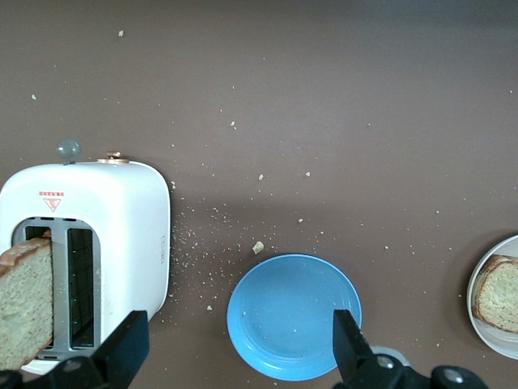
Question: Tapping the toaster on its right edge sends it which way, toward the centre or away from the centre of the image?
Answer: away from the centre

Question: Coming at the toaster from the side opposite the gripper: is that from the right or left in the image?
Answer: left

